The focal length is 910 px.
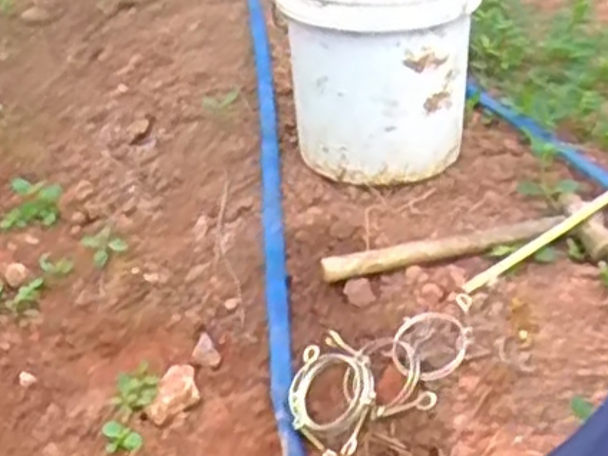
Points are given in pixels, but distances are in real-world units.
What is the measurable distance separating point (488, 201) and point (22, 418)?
1.999ft

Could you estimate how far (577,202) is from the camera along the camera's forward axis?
3.676 feet

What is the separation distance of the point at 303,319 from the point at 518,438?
12.00 inches

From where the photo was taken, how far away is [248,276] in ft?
3.73

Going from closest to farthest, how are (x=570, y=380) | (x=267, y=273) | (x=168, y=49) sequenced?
(x=570, y=380) < (x=267, y=273) < (x=168, y=49)

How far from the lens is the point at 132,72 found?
161.5 cm

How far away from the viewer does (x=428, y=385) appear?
0.93 metres

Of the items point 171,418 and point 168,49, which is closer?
point 171,418

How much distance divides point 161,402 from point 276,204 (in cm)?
31.8

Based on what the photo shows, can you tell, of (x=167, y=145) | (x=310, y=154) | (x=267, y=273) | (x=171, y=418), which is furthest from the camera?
(x=167, y=145)

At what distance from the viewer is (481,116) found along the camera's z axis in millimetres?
1366

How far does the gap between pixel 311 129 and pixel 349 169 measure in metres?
0.08

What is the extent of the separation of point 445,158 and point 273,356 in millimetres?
360

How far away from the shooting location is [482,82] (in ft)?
4.82

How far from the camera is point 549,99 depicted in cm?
135.3

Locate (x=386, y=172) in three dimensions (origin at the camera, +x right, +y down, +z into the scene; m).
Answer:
(0.107, -0.072, 1.183)

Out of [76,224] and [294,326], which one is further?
[76,224]

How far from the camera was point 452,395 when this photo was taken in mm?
917

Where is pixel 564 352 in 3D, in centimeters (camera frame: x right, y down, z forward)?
(26.8, 12.8, 93.4)

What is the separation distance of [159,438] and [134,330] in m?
0.18

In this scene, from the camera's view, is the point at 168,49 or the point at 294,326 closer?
the point at 294,326

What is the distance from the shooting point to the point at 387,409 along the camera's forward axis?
0.92 m

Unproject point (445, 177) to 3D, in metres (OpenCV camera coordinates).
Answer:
(0.190, -0.069, 1.220)
